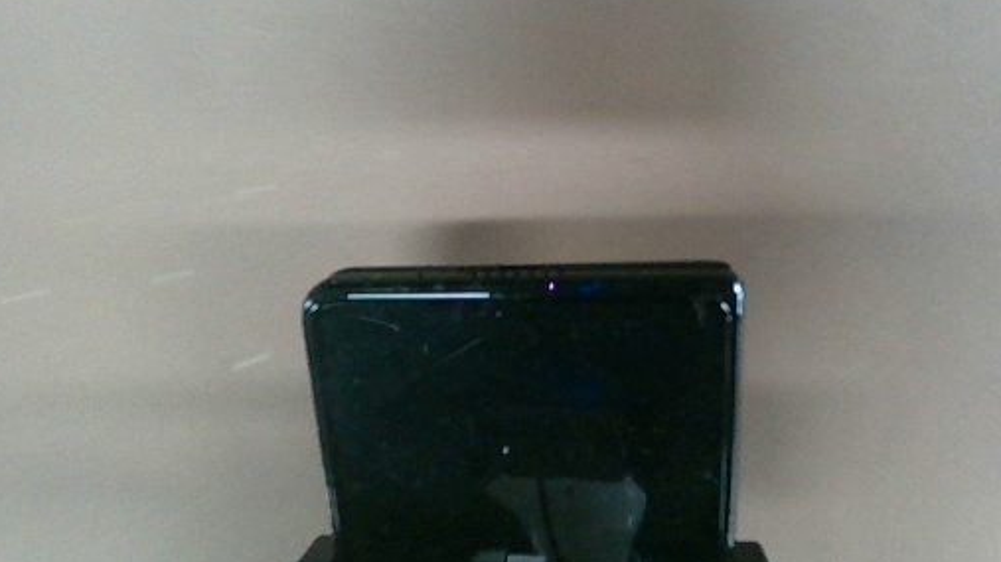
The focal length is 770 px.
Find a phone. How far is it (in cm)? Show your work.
Position in the image: (526, 424)
Edge pixels: (332, 511), (733, 511)
Apparent span = 733 - 332 = 401 px
Actual span ≈ 6.9 cm
Depth = focal length * actual span / apparent span = 770 * 6.9 / 401 = 13.2 cm
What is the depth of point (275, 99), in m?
0.157
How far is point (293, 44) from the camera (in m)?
0.152
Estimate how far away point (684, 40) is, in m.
0.151
